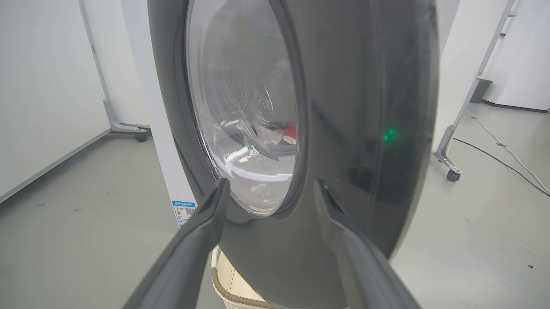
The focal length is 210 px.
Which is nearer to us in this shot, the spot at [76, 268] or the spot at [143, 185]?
Between the spot at [143, 185] and the spot at [76, 268], the nearer to the camera turns out to be the spot at [76, 268].
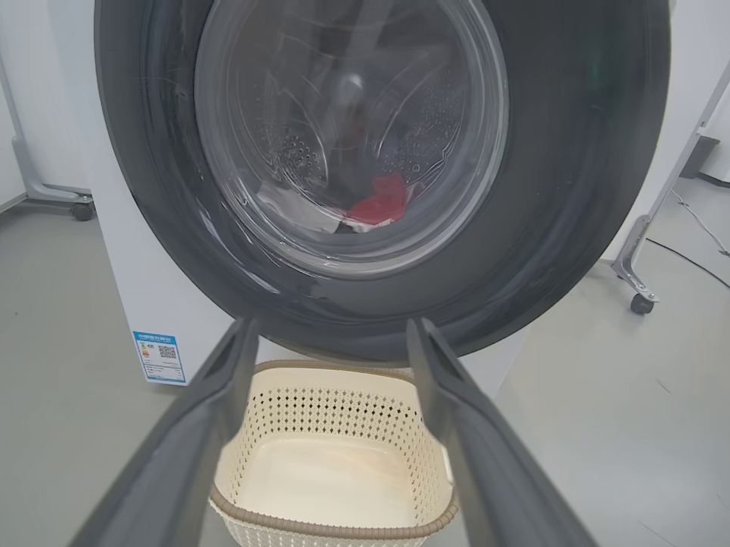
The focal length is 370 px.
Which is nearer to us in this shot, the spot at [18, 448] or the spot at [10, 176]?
Between the spot at [10, 176] and the spot at [18, 448], the nearer to the camera turns out to be the spot at [18, 448].
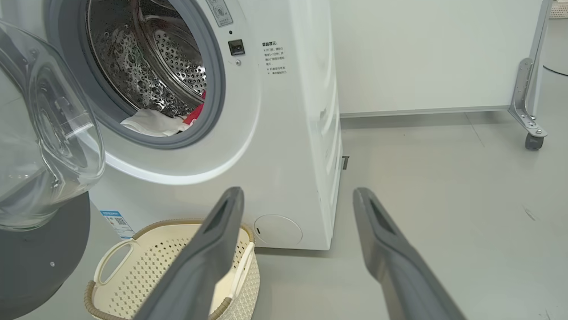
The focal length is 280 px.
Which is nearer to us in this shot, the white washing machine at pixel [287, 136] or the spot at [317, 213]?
Between the spot at [317, 213] and the white washing machine at pixel [287, 136], the nearer to the camera turns out to be the white washing machine at pixel [287, 136].
